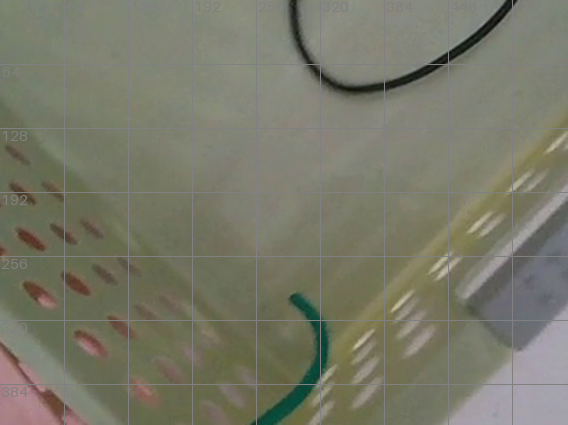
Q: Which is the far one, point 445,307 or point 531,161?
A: Point 531,161 is deeper.
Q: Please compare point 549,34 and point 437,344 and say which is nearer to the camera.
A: It looks like point 437,344 is nearer.
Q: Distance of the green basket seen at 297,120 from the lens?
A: About 20.7 centimeters from the camera.
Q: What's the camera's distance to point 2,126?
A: Somewhere near 20.4 centimeters.
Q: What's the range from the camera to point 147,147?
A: Looks like 21.3 centimeters.
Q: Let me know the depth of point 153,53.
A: Looks like 21.2 centimeters.
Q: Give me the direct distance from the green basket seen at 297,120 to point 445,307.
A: approx 8.4 centimeters
